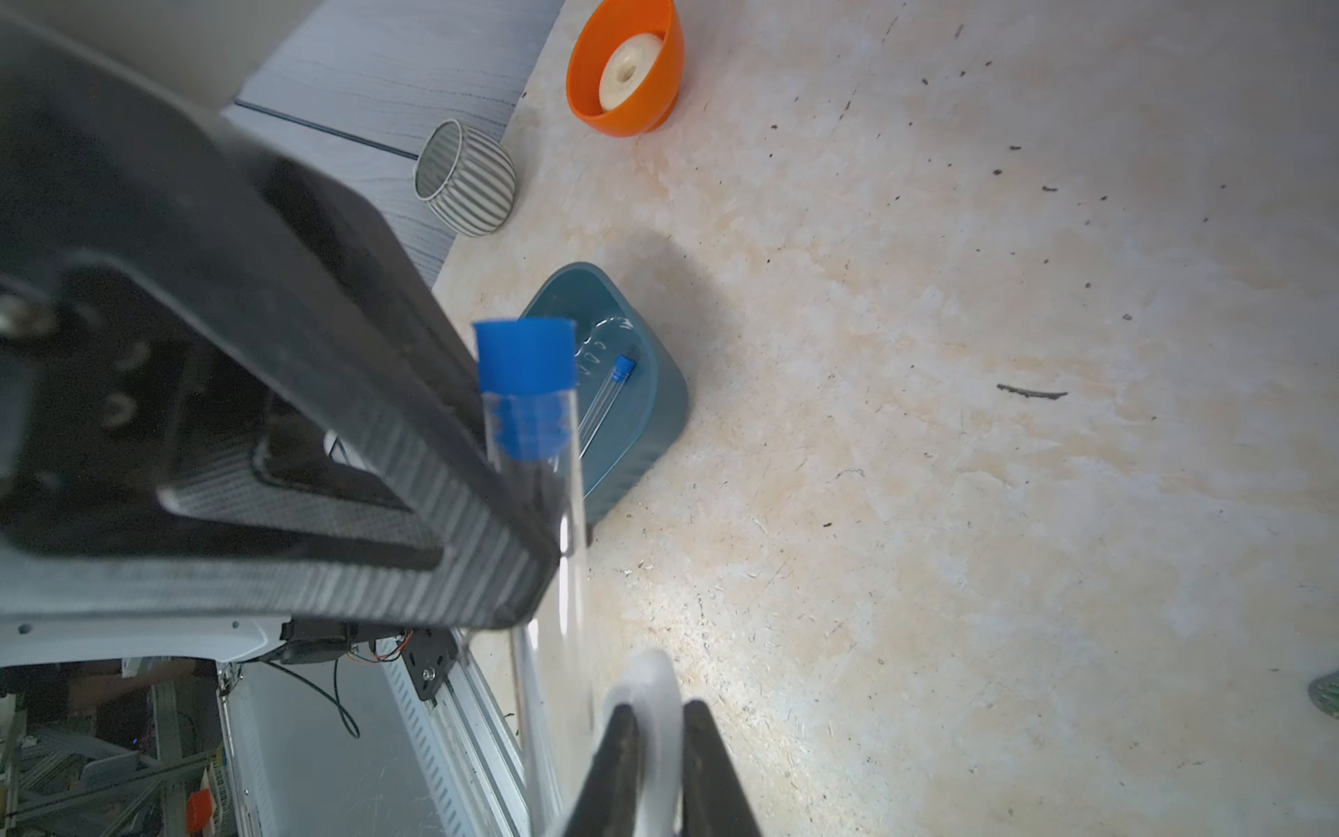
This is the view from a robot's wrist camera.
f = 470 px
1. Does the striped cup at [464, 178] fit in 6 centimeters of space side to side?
No
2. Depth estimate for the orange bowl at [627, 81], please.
38.8 centimeters or so.
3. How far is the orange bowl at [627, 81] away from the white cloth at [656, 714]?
Straight line: 44.5 centimeters.
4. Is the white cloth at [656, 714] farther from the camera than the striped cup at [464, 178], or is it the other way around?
It would be the striped cup.
